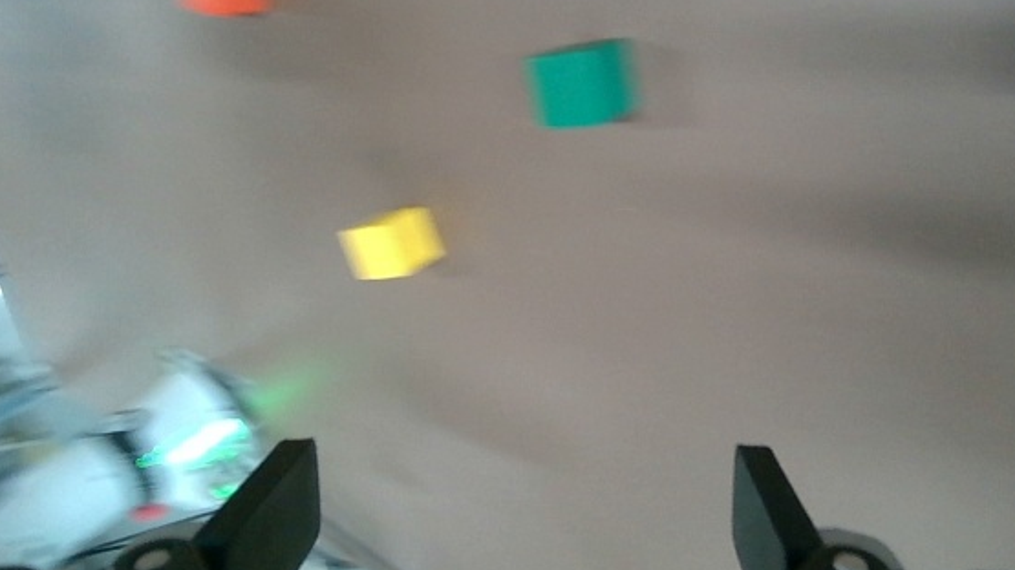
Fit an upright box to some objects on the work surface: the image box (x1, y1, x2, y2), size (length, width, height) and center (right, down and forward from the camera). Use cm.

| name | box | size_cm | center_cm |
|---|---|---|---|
| green cube | [525, 38, 638, 130] | [5.3, 5.3, 4.9] | [5.3, -13.7, 46.8] |

